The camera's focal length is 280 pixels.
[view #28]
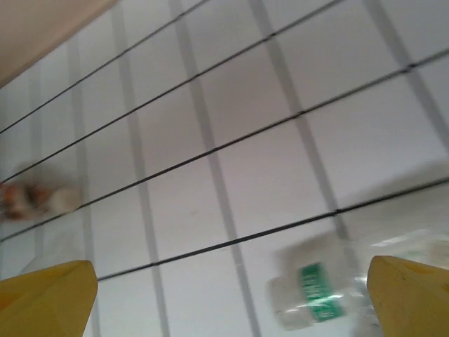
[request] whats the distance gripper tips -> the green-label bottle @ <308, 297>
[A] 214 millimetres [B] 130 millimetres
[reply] B
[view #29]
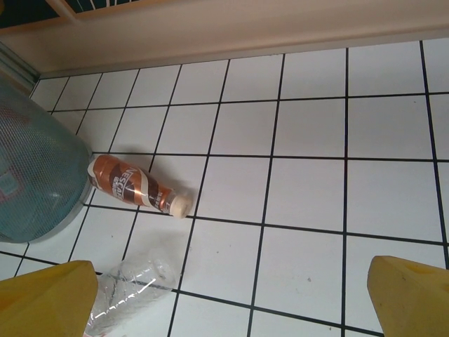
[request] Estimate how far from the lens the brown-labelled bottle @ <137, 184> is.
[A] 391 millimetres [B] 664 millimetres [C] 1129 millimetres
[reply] A
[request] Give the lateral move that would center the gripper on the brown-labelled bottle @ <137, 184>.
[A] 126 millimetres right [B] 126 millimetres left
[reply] B
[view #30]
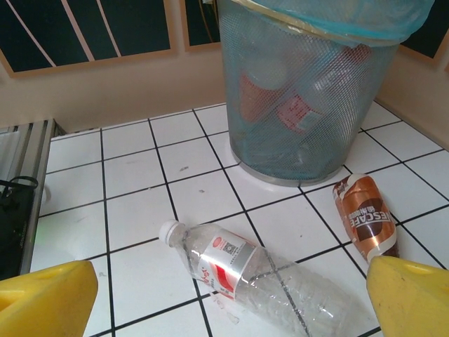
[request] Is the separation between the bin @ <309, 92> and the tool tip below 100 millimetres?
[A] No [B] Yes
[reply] A
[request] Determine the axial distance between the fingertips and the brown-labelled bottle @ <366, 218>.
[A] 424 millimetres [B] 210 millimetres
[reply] B
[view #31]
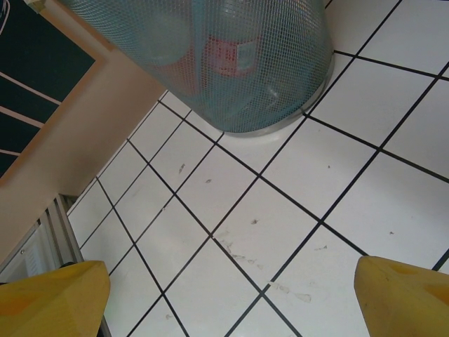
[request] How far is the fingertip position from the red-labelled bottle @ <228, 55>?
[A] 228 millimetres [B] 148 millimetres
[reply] A
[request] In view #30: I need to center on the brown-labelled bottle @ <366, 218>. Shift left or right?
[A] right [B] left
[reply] A
